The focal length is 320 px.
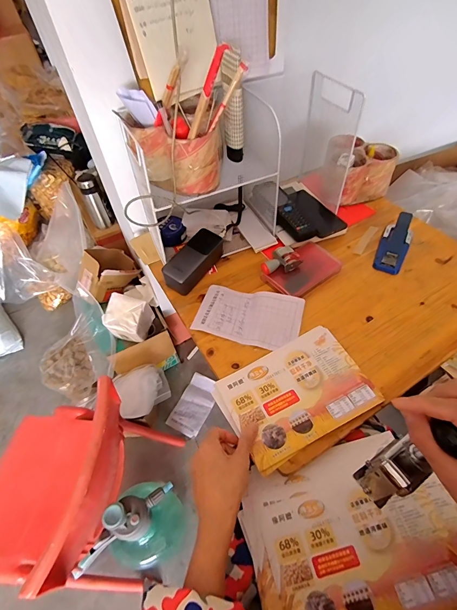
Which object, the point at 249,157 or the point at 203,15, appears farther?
the point at 249,157

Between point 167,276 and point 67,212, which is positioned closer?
point 167,276

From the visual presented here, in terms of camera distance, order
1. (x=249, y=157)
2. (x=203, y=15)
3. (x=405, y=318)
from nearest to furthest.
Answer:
(x=203, y=15) → (x=405, y=318) → (x=249, y=157)

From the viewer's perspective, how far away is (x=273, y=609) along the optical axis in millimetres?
363

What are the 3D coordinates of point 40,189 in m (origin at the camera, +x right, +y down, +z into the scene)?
(-0.739, -0.452, 1.252)

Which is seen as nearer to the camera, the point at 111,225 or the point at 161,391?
the point at 161,391

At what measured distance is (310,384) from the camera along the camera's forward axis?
0.481 meters

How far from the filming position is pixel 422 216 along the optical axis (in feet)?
2.547

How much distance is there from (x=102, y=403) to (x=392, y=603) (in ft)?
1.459

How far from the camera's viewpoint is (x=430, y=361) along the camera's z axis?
498 millimetres

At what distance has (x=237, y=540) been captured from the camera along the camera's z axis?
0.412 m

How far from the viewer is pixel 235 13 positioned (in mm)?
506

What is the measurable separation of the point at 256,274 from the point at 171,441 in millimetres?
556

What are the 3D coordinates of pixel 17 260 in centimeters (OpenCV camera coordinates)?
(-74.0, -15.7, 112.0)

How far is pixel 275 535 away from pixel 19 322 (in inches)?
45.24

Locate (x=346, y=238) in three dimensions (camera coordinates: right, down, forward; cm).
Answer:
(24.8, -13.9, 66.8)

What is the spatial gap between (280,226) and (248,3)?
359 mm

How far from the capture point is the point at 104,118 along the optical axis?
1.765 feet

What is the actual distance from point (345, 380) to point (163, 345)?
55.0 cm

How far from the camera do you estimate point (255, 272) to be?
0.618 meters

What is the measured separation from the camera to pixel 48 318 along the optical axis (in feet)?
3.879

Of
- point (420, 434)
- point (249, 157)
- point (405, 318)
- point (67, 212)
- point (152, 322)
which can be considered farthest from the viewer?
point (67, 212)

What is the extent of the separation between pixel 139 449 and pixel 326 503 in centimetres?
64.8
